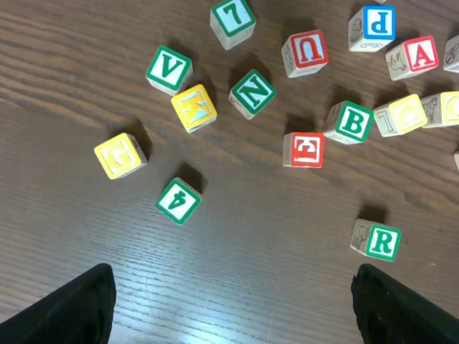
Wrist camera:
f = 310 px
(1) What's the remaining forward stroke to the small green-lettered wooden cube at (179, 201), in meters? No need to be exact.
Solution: roughly 0.16 metres
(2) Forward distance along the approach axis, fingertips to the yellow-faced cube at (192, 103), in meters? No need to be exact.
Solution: roughly 0.19 metres
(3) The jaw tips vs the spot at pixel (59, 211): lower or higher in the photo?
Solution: lower
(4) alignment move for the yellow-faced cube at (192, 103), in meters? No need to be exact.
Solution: 0.03 metres to the left and 0.01 metres up
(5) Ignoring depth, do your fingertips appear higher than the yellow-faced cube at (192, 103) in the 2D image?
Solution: no
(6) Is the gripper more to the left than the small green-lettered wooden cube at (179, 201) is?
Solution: no
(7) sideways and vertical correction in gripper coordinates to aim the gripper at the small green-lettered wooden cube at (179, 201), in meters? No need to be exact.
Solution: 0.04 metres to the left and 0.07 metres down
